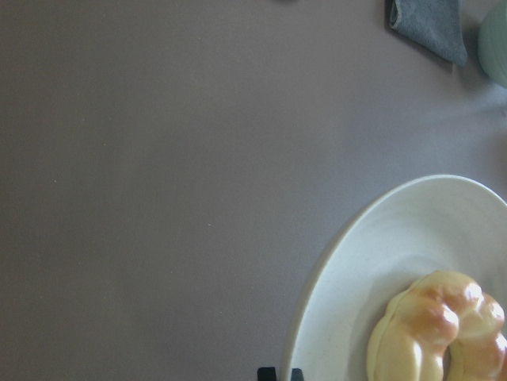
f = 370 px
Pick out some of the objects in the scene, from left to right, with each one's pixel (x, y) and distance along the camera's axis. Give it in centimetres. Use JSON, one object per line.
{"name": "gray cloth", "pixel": [435, 25], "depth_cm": 44.1}
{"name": "brown ring donut", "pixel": [440, 310], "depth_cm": 18.0}
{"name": "light green cup", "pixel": [493, 31], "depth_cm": 46.1}

